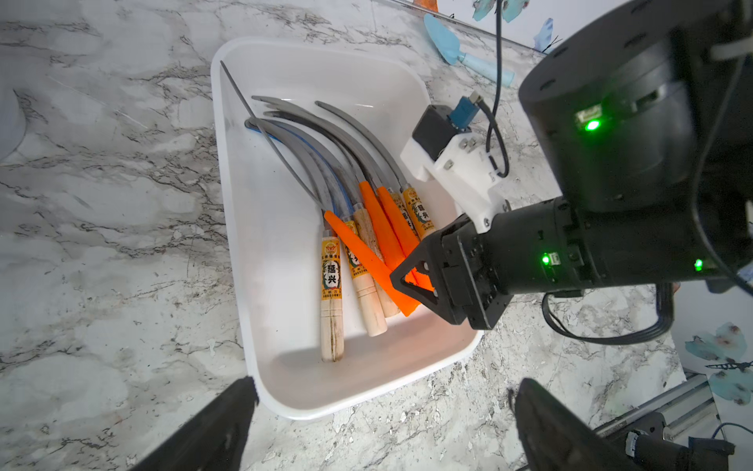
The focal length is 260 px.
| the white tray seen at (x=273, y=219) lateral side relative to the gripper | left |
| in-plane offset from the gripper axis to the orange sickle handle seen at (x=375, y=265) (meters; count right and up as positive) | [-0.005, -0.073] |
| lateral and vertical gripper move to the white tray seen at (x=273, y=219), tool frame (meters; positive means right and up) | [-0.124, -0.032] |
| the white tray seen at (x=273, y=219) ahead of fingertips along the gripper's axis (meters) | 0.223 |
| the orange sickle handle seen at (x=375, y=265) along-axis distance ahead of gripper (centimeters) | 19.3 |
